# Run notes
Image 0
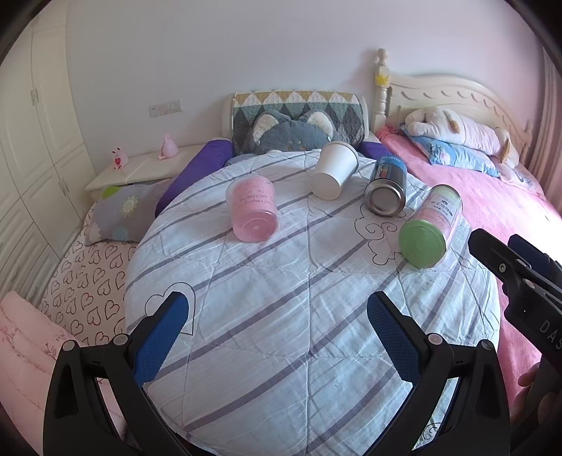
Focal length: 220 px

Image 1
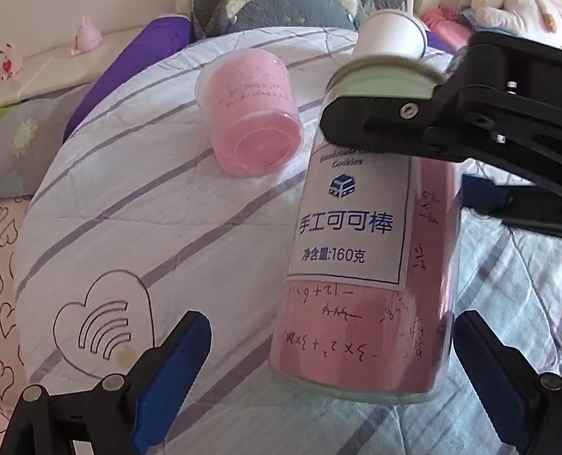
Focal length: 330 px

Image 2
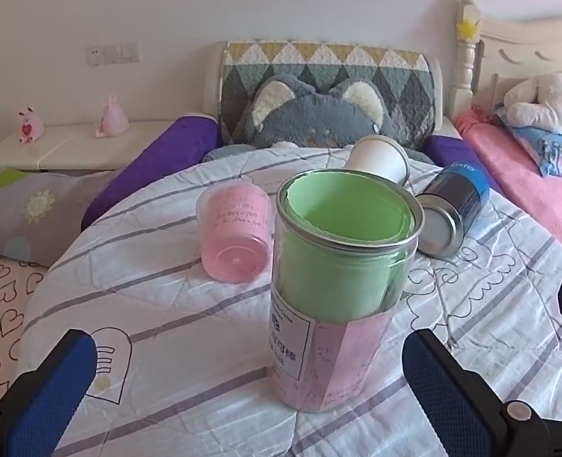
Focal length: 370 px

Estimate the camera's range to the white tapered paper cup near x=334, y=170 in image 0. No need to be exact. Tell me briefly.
I'd say 309 mm.
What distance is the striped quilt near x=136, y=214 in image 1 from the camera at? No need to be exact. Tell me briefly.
Approximately 187 mm.
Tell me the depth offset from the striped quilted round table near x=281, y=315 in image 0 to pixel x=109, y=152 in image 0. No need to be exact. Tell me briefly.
Pixel x=109, y=152 in image 0 is farther by 1070 mm.
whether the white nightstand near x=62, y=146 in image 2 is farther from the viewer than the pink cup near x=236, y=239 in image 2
yep
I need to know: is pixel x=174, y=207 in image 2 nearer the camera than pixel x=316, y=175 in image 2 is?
nope
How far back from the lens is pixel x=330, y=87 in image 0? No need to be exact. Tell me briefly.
976 mm, roughly.
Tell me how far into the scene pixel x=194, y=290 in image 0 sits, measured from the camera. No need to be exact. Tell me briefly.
Close to 218 mm.
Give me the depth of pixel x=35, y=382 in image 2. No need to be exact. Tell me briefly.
Looks like 71 mm.
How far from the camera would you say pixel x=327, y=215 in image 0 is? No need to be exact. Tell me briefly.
About 307 mm.
